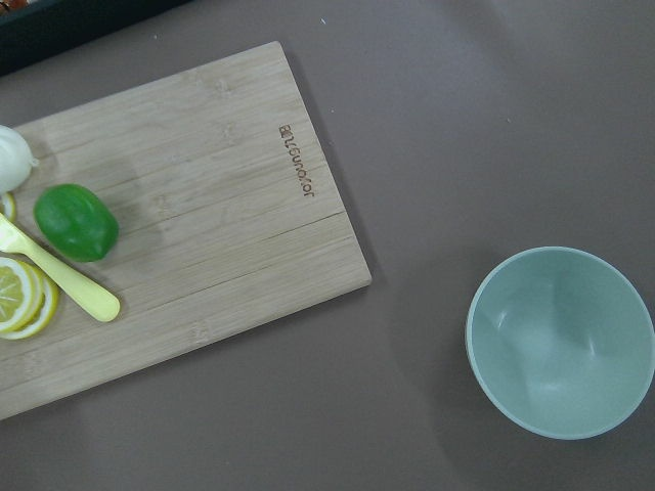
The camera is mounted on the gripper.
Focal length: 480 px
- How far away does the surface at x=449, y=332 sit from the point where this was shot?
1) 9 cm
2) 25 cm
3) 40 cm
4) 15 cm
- 3)
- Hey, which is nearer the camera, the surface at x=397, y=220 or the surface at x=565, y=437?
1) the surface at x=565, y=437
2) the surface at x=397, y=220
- 1)
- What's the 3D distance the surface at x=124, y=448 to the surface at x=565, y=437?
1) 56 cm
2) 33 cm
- 2)
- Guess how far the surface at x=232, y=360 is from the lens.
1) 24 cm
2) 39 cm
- 2)
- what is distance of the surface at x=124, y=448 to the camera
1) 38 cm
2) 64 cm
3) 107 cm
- 1)
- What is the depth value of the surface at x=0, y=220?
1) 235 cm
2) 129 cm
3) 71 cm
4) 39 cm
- 4)
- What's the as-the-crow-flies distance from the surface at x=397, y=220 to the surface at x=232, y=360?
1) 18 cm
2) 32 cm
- 1)
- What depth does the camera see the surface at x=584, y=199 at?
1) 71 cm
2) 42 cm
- 2)
